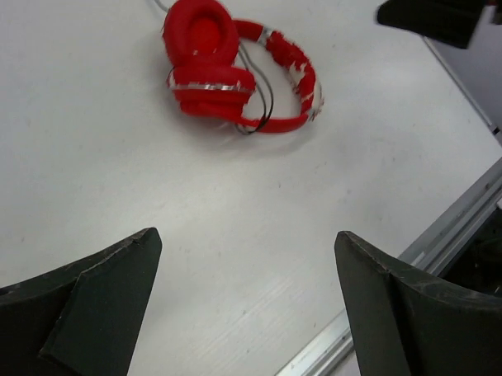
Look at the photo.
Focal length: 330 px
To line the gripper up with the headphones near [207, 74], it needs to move 1.8 inches left.
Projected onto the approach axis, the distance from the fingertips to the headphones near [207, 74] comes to 8.5 inches.
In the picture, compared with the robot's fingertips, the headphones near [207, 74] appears higher.
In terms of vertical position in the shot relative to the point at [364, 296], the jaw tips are further up.
